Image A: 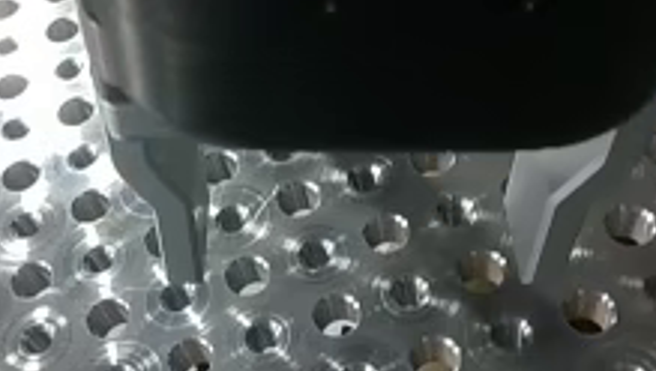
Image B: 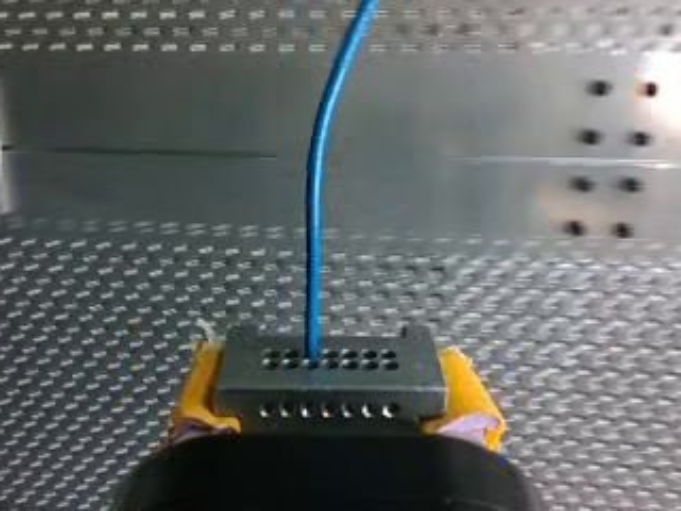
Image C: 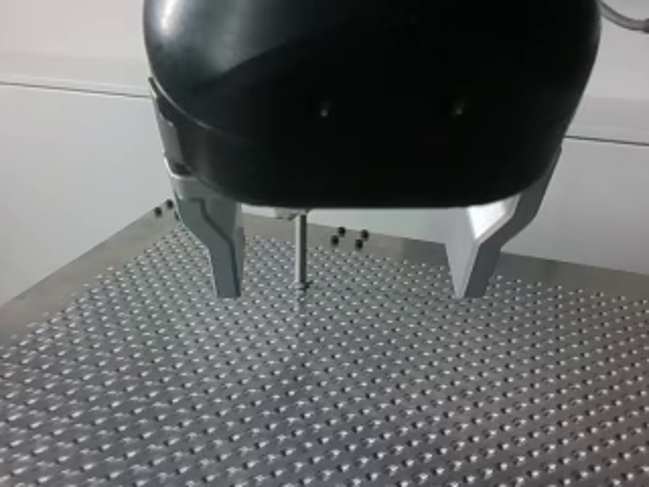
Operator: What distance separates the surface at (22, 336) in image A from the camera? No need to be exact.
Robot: 18 centimeters
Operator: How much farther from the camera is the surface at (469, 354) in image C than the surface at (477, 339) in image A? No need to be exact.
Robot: 38 centimeters
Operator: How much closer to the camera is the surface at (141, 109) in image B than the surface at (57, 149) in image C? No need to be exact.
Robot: 99 centimeters
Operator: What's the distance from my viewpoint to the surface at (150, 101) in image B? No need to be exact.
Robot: 44 centimeters
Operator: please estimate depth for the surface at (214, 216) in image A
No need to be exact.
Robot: 19 centimeters
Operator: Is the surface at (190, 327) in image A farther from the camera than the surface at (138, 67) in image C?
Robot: no
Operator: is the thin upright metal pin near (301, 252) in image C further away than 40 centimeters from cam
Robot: yes
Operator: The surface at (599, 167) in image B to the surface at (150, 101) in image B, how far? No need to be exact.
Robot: 30 centimeters
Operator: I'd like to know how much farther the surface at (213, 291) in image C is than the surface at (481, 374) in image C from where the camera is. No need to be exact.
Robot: 10 centimeters
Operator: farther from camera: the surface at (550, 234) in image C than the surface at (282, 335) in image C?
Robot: yes
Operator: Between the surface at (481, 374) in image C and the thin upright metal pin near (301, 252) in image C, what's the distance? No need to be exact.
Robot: 21 centimeters
